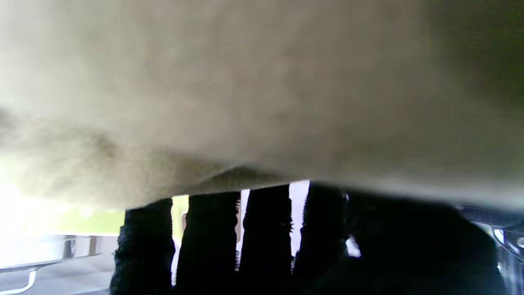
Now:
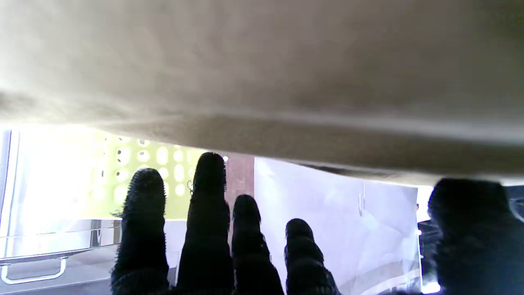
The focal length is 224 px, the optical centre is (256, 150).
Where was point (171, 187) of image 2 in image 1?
hidden
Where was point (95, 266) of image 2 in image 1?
[67, 279]
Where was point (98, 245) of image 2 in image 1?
[72, 256]
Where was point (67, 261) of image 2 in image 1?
[37, 274]
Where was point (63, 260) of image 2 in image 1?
[32, 273]
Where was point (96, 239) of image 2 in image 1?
[70, 250]
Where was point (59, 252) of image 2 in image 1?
[29, 264]
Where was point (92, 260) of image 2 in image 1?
[64, 273]
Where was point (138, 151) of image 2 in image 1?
hidden
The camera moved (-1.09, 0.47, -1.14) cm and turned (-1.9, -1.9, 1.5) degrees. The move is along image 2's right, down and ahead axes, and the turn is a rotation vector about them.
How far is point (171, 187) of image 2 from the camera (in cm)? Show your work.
In image 1: hidden, so can't triangulate
Depth ≈ 23.5 cm
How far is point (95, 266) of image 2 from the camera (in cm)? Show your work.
In image 1: (67, 279)
Lens distortion: small
Without the rotation = (67, 279) rotated by (1.9, 1.9, -1.5) degrees = (86, 271)
Shift in x = 86 - 95 = -9 px, too small to triangulate
Depth ≈ 41.9 cm
